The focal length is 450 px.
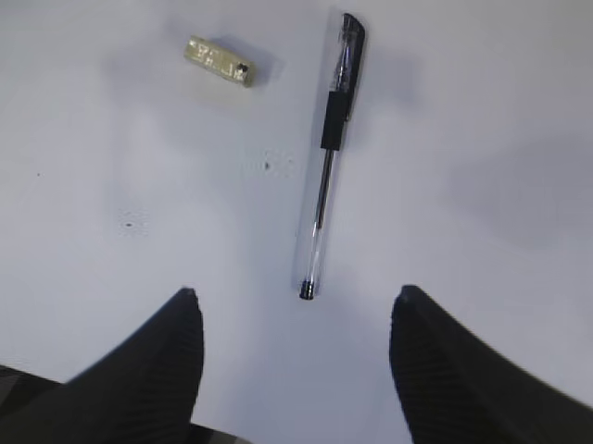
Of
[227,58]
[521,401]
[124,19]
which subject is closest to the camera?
[521,401]

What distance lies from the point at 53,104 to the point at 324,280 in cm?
17.6

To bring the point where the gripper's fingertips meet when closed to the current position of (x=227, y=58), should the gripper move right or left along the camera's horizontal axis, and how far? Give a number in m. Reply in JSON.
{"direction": "left", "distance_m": 0.033}

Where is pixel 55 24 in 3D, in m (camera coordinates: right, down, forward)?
(-0.127, -0.094, 0.240)

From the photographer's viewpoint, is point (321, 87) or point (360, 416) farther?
point (360, 416)

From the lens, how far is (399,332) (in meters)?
0.110

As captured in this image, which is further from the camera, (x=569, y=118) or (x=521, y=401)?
(x=569, y=118)

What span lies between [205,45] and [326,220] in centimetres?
10.9

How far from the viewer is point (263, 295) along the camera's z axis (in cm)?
25.7

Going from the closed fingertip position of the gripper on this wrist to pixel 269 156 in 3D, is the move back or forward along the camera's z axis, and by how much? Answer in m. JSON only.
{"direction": "forward", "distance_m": 0.125}

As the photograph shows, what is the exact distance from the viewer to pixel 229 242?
25.3 centimetres

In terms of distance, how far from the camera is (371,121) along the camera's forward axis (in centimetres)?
24.2

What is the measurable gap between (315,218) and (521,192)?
111mm

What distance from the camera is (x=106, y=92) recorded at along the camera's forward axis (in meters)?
0.244

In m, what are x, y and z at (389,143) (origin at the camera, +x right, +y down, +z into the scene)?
(0.049, -0.032, 0.243)

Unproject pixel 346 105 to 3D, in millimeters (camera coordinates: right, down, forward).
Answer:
(25, -51, 236)

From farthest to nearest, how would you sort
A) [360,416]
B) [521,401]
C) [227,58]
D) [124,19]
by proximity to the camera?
1. [360,416]
2. [124,19]
3. [227,58]
4. [521,401]

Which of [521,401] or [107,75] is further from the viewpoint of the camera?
[107,75]

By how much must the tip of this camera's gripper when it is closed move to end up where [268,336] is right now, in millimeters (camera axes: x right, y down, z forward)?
(-16, 50, 139)

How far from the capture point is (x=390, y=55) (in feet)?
0.779

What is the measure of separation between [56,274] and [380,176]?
0.621 ft

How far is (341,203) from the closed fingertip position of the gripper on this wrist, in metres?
0.132

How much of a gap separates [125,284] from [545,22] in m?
0.264

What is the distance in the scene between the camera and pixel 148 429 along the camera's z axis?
0.079 meters

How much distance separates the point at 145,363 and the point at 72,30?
21.9 centimetres

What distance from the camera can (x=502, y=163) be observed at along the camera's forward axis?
24.3cm

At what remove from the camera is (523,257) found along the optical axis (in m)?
0.250
